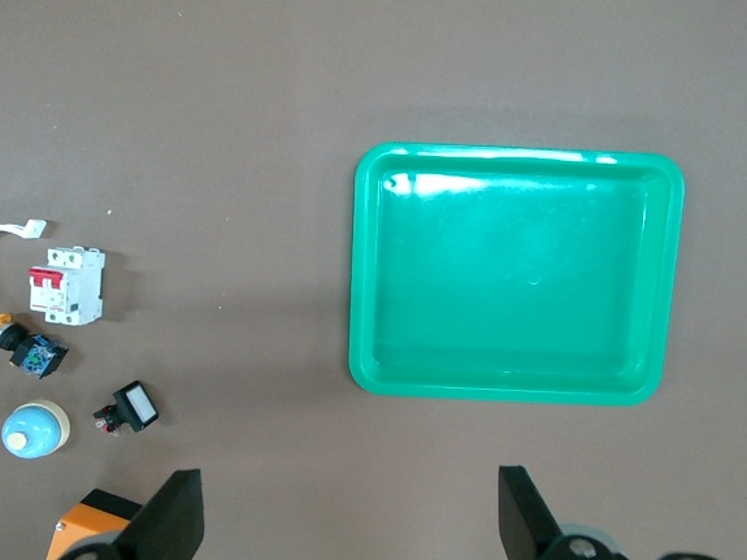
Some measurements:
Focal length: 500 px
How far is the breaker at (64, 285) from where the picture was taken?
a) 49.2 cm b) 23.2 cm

a) 49.2 cm

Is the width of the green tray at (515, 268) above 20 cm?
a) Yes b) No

a) Yes

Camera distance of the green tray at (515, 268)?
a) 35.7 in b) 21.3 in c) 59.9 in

b) 21.3 in

